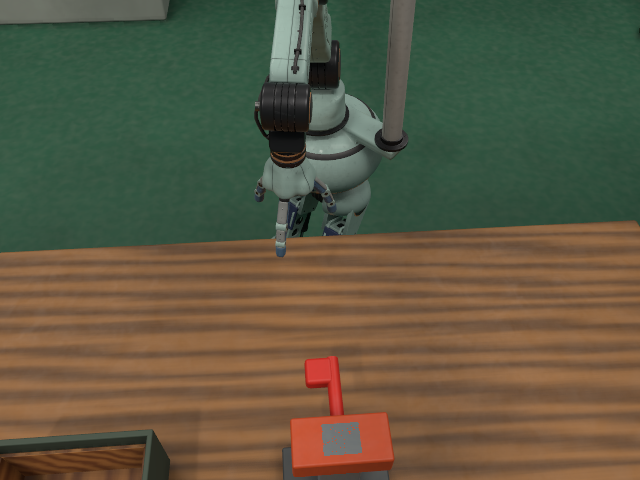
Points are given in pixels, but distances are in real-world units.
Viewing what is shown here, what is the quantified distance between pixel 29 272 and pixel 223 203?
1.37 m

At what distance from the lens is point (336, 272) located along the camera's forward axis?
4.607 feet

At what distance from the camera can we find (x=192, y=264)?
1.41 metres

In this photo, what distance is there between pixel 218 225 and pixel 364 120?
1.25 metres

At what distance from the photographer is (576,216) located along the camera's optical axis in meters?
2.69

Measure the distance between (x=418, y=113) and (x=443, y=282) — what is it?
196.7cm

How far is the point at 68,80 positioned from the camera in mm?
3318

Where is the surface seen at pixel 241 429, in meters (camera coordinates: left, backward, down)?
(0.159, -1.152, 0.383)

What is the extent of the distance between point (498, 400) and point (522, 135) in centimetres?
218.5

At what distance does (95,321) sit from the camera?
130.7 centimetres

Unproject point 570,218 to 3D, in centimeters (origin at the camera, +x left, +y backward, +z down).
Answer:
(-118.0, -268.4, -10.1)

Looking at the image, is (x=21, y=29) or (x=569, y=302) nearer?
(x=569, y=302)

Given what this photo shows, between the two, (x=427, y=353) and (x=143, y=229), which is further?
(x=143, y=229)

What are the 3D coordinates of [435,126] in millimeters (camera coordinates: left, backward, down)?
(-628, -3097, -617)

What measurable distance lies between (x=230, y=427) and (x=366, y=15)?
330.1 cm

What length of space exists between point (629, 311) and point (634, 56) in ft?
9.34

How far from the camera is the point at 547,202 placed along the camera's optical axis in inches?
108.18

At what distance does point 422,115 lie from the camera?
124.24 inches

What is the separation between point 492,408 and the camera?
1187 mm

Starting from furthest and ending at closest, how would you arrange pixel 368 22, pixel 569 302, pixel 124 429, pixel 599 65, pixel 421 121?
pixel 368 22
pixel 599 65
pixel 421 121
pixel 569 302
pixel 124 429

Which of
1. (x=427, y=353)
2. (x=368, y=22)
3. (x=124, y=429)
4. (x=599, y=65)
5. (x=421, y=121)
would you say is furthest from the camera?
(x=368, y=22)

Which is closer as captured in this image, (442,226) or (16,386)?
(16,386)

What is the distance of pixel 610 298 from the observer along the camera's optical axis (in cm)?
136.6
